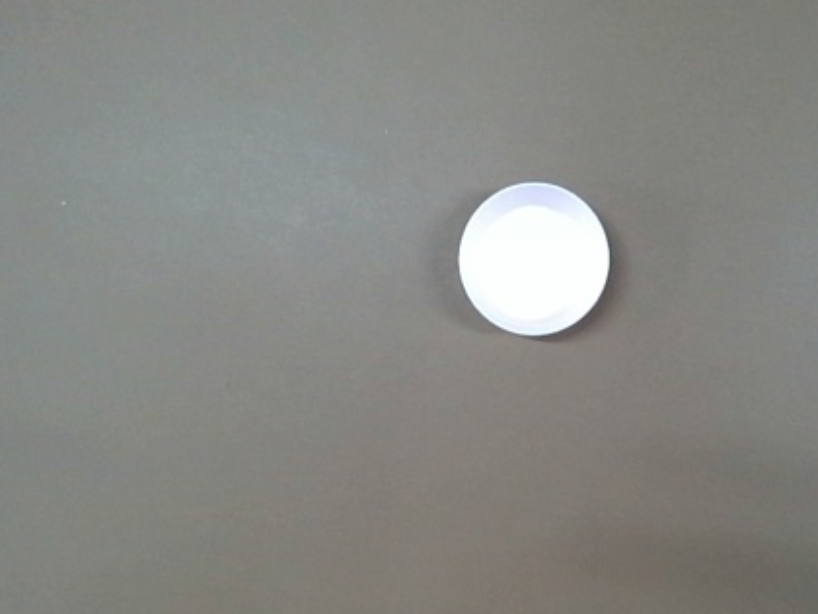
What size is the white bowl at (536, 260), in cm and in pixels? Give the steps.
Real size ~ 12.1 cm
Edge pixels: (534, 184), (534, 334)
Size in the image = 334 - 184 = 150 px
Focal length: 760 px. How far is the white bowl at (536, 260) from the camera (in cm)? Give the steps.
Depth = focal length * real size / size in the image = 760 * 12.1 / 150 = 61.3 cm
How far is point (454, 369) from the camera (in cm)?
66.2
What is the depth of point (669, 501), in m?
0.67
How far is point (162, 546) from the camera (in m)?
0.69
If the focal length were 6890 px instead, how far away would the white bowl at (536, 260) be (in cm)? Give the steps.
Depth = focal length * real size / size in the image = 6890 * 12.1 / 150 = 555.8 cm
